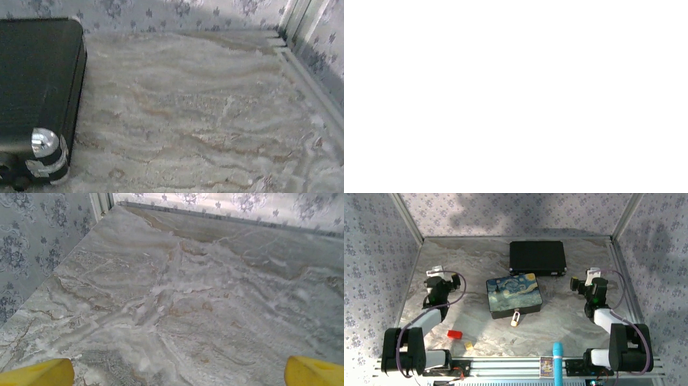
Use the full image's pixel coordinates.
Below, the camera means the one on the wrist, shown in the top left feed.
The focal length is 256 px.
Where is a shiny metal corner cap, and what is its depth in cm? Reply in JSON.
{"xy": [44, 141], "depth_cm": 18.8}
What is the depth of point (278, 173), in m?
0.24
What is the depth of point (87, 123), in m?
0.28
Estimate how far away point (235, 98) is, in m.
0.31
